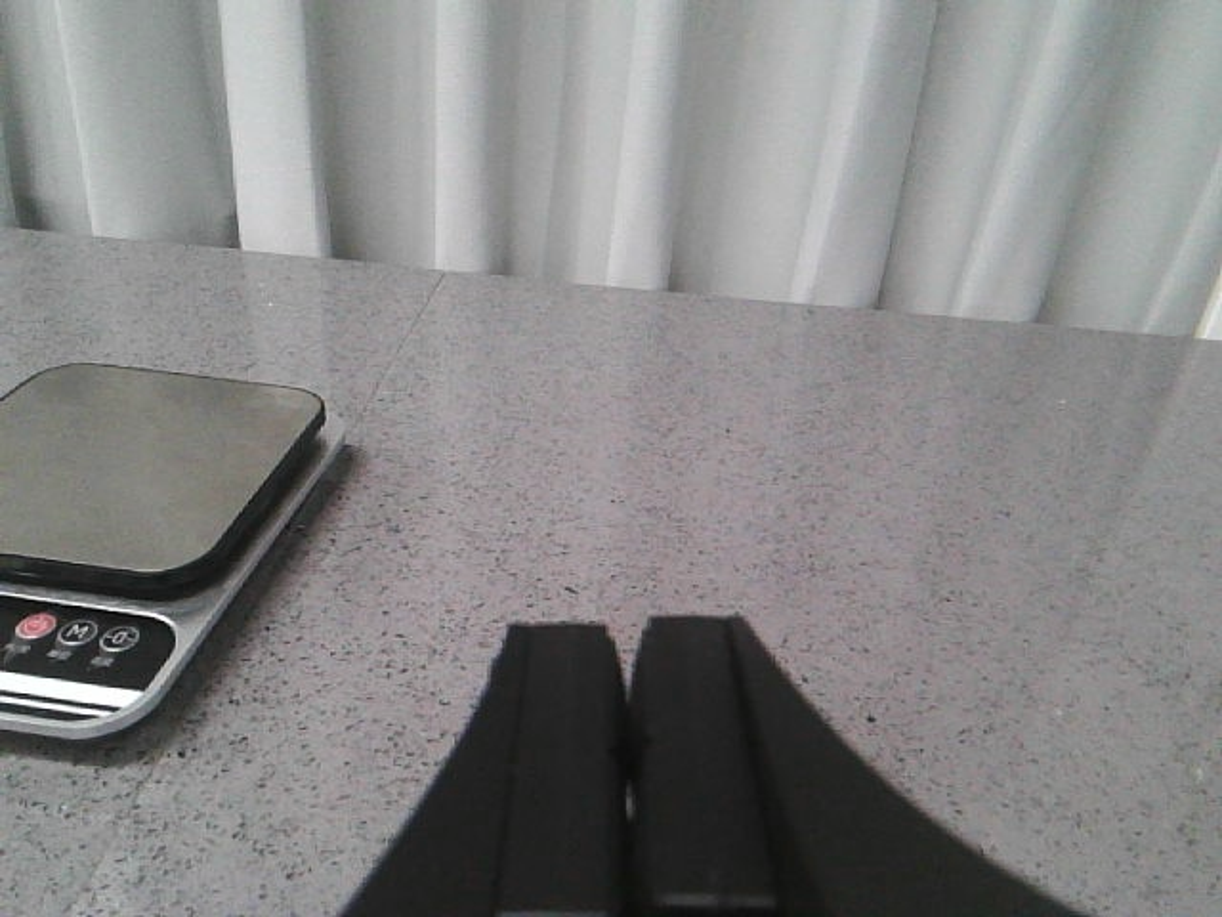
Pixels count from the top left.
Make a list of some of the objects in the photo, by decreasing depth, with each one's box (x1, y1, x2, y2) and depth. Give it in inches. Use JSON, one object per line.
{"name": "white curtain", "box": [0, 0, 1222, 336], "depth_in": 25.7}
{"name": "black digital kitchen scale", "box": [0, 363, 342, 739], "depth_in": 13.9}

